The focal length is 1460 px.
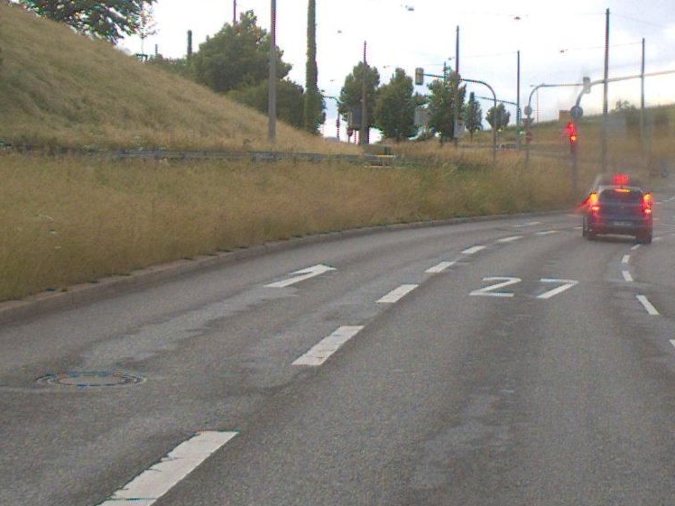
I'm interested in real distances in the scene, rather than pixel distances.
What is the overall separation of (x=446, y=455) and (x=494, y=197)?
44554mm

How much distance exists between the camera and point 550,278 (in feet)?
78.5

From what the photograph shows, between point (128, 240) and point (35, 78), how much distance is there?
46.4m

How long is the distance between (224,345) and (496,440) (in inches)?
204

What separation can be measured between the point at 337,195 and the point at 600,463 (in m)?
29.3

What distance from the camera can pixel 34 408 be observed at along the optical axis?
32.5ft

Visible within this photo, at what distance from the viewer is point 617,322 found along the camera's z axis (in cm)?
1602

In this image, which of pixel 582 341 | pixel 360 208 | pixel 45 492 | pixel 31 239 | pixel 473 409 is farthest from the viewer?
pixel 360 208

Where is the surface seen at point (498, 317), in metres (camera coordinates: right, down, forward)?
(1.80, 0.70, 16.31)

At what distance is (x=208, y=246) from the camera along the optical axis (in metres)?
23.8

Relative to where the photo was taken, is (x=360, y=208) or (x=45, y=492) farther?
(x=360, y=208)

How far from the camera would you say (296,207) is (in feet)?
102

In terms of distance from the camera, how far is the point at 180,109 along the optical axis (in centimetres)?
7225

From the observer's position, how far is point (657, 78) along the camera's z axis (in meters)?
61.7

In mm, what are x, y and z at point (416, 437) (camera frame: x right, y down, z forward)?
(485, 1065, 8944)

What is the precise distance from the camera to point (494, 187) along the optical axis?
53.2 m

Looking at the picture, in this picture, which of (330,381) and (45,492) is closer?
(45,492)

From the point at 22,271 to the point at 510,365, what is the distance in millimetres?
6019

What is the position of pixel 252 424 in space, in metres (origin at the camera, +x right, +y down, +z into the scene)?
(-0.52, 1.01, 9.29)

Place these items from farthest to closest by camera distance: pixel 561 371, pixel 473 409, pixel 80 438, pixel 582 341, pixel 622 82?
1. pixel 622 82
2. pixel 582 341
3. pixel 561 371
4. pixel 473 409
5. pixel 80 438

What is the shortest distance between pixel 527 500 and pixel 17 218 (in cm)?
1154

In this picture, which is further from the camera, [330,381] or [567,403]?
[330,381]

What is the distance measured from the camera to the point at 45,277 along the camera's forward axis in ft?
54.7
